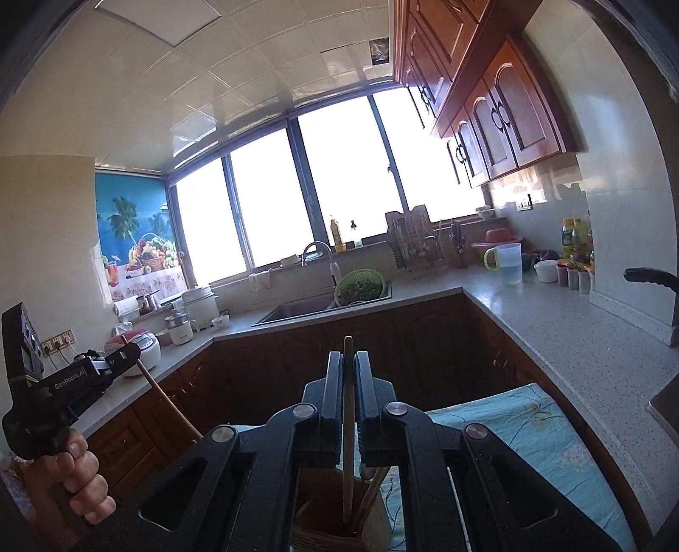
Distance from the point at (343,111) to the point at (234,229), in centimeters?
About 126.1cm, straight-line.
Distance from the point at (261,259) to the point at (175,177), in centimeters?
About 117.8cm, straight-line.
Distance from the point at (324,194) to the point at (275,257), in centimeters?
About 61.9cm, straight-line.
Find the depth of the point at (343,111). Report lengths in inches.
Around 64.1in.
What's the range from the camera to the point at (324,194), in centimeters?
That's 181.3cm.
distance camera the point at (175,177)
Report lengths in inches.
Roughly 71.9in from the viewpoint.
